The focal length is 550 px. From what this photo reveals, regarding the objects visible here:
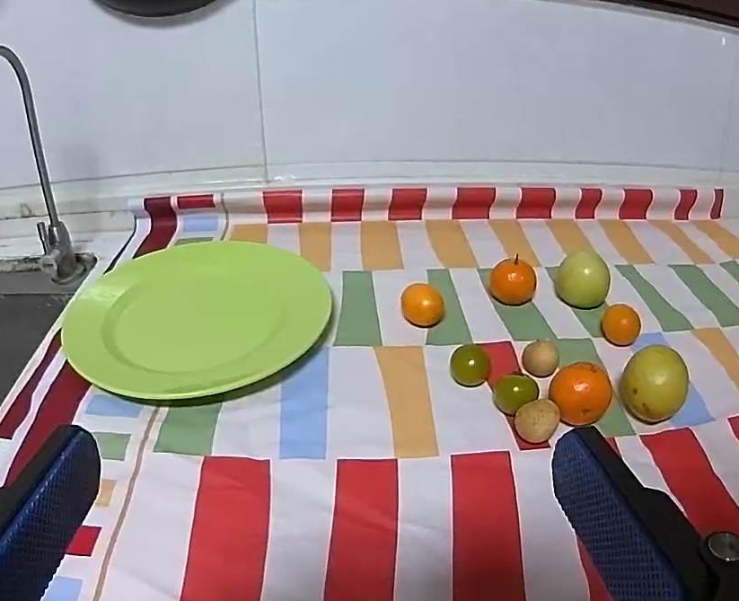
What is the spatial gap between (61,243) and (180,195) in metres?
0.142

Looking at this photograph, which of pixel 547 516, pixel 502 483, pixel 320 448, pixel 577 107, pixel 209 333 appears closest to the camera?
pixel 547 516

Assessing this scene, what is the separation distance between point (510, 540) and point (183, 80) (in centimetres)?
51.9

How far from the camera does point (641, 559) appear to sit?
0.074m

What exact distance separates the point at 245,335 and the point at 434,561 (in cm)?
22.9

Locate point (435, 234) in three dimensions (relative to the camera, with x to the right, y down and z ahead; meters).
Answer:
(0.070, -0.069, 0.574)

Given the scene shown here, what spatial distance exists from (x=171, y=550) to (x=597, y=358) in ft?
1.061

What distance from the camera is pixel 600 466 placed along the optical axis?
0.310 feet

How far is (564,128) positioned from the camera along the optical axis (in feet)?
1.906

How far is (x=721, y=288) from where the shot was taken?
0.481 meters

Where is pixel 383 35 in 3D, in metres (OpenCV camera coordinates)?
(0.018, -0.269, 0.517)

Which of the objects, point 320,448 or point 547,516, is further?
point 320,448

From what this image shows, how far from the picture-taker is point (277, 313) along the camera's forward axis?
1.444ft

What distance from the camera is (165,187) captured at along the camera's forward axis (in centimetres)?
58.1

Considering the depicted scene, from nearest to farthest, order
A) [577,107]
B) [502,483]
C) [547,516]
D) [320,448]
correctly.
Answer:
[547,516] → [502,483] → [320,448] → [577,107]

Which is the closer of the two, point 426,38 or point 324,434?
point 324,434

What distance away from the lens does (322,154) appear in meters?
0.583

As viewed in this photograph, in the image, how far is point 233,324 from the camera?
0.427 m

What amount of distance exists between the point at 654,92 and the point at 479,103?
223mm

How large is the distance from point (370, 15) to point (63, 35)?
1.098 feet

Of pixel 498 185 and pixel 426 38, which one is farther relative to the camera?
pixel 498 185

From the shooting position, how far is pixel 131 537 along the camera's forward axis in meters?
0.262

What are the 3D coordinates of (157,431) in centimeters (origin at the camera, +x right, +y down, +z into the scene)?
(-13.5, 8.6, 32.9)
